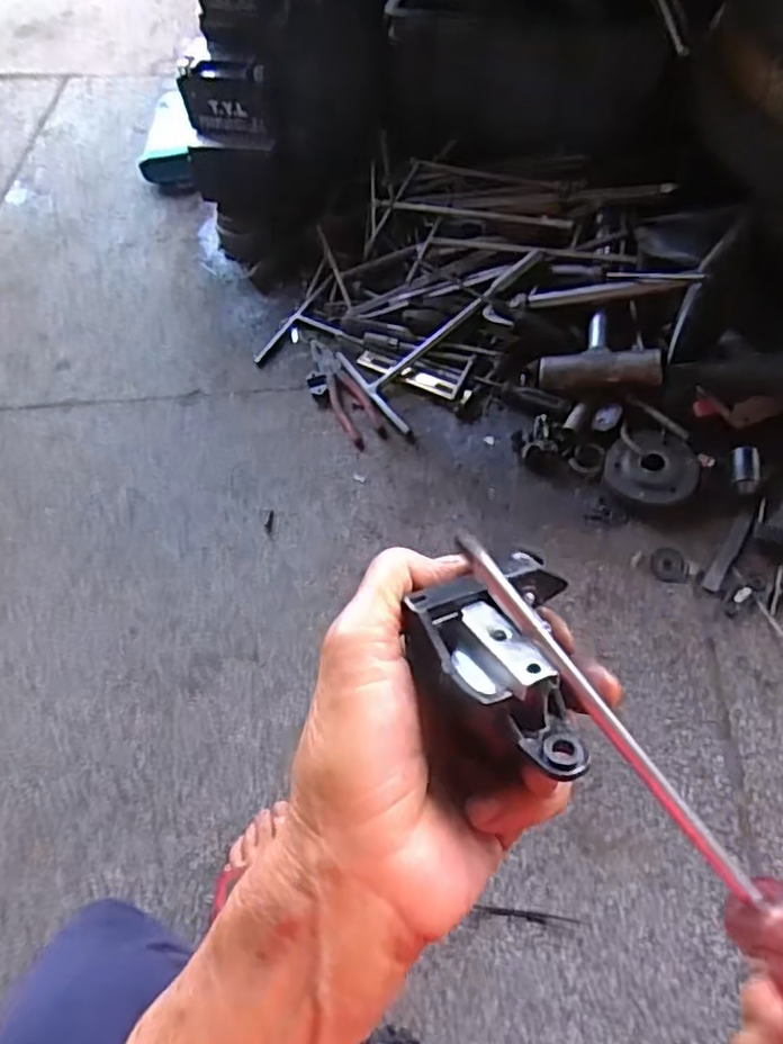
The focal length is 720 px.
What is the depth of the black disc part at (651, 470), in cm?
83.9
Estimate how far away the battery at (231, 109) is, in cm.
106.1
